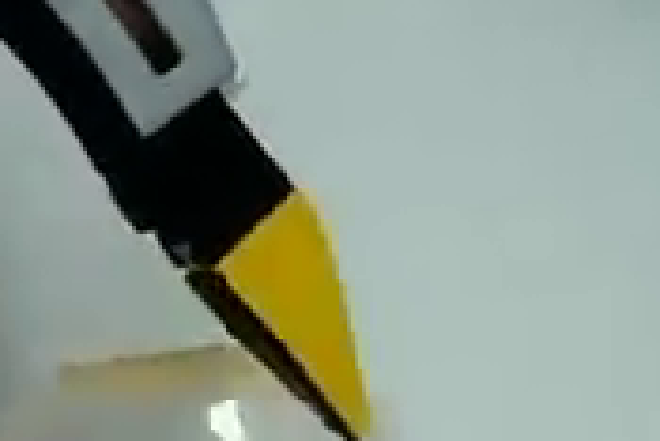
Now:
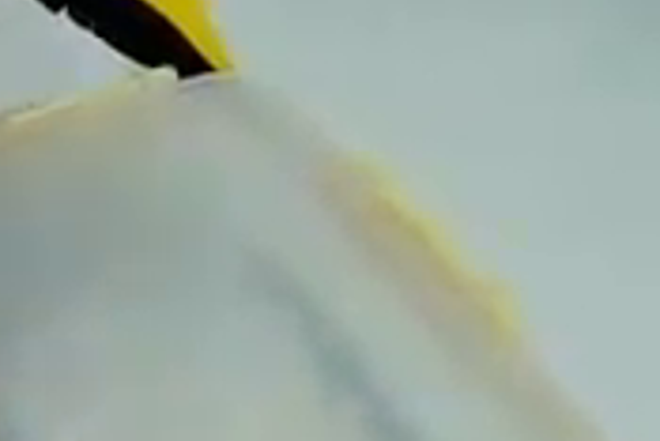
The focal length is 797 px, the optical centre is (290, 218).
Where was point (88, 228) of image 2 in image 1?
hidden
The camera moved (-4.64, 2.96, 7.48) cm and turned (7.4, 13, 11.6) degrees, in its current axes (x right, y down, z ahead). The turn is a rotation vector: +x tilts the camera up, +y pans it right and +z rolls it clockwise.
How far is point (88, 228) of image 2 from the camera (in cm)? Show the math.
Match in image 1: hidden, so can't triangulate
Depth by eye ≈ 19.0 cm
